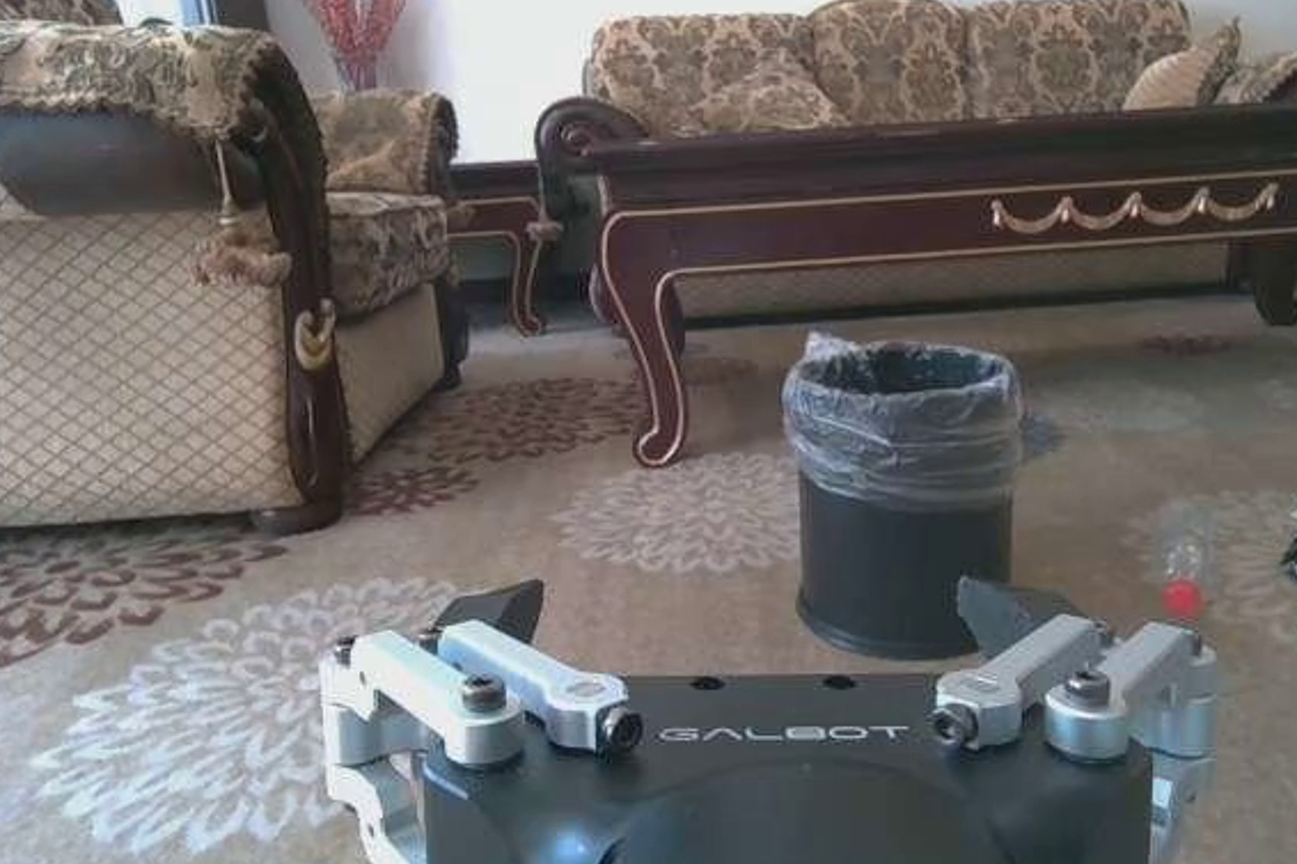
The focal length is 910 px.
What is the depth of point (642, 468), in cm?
147.3
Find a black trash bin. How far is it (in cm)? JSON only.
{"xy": [904, 429], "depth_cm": 80.8}
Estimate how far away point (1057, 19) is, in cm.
303.3
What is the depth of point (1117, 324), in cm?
234.0
